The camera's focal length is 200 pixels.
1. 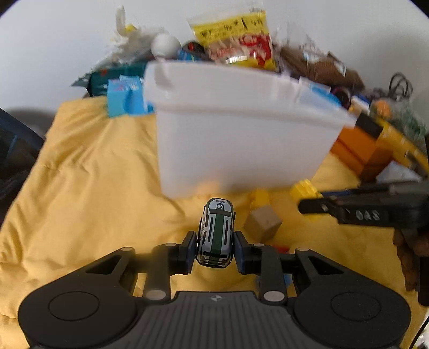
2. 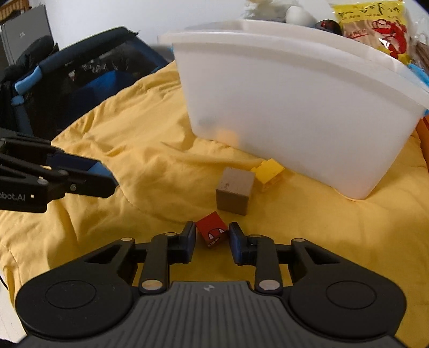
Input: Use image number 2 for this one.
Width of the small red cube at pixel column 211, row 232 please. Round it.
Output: Approximately 0.02 m
